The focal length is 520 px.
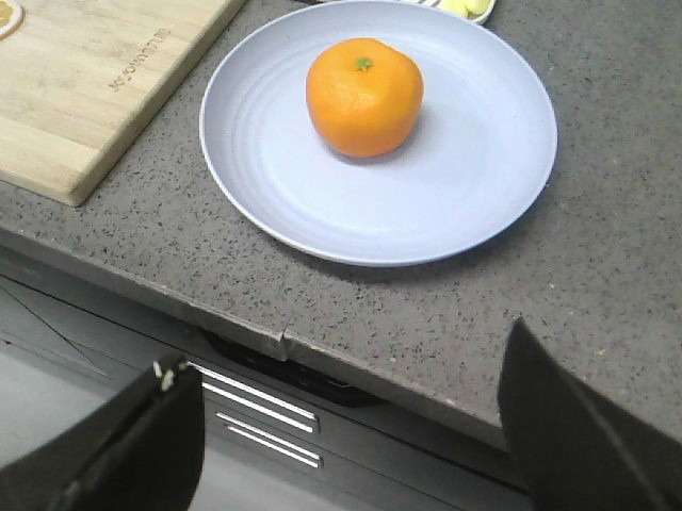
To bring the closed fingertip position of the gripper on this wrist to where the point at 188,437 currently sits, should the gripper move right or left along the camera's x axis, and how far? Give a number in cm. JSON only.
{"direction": "left", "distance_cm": 3.3}

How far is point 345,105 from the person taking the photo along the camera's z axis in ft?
1.021

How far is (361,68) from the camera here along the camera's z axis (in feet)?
1.034

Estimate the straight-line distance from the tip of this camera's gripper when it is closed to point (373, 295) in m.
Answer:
0.192

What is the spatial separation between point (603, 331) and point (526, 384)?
0.745 feet

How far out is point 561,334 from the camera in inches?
11.59

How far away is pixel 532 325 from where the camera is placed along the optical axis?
29.7 centimetres

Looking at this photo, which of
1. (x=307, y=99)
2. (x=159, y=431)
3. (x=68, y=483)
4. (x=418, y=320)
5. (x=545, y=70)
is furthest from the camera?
(x=545, y=70)

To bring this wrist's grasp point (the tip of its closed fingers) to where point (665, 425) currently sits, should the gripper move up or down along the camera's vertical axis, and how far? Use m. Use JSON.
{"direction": "down", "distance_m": 0.061}

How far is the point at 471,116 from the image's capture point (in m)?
0.372

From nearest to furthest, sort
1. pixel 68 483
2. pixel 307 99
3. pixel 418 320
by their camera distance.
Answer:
1. pixel 68 483
2. pixel 418 320
3. pixel 307 99

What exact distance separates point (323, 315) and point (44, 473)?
0.233 meters

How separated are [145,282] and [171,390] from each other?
0.228 m

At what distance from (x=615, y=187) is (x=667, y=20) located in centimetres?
19.6

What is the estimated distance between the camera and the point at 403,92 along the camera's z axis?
0.317 metres

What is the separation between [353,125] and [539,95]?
13.3 centimetres

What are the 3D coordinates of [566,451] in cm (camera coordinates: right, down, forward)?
(3.7, 3.4, 8.5)

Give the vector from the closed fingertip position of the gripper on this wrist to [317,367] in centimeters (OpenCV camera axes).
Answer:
(-1.5, 4.1, 18.9)

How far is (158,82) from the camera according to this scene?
1.221 feet

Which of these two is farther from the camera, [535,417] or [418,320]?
[418,320]

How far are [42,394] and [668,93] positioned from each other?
1.166 m

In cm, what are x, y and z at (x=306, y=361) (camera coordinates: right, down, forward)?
(-1.8, 6.9, 30.4)

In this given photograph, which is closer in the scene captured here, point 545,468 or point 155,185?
point 545,468

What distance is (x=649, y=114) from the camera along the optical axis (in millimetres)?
382

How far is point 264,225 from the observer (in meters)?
0.296

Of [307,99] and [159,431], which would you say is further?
[307,99]

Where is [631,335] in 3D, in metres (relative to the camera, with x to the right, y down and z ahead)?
(0.163, 0.052, 0.294)
